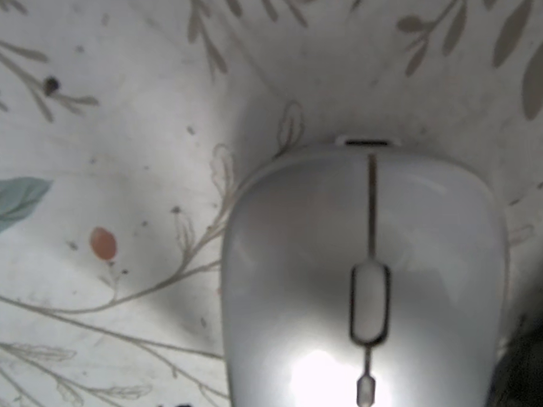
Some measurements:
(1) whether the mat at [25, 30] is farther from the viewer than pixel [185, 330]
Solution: No
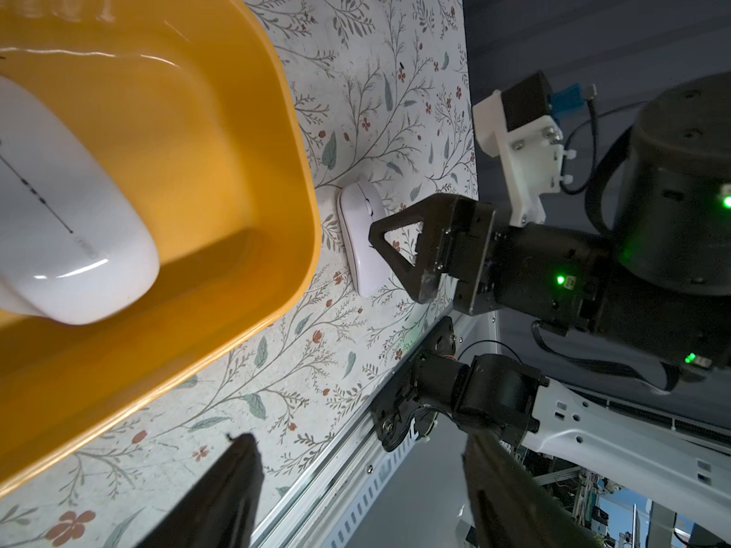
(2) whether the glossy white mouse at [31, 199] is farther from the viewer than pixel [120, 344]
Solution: No
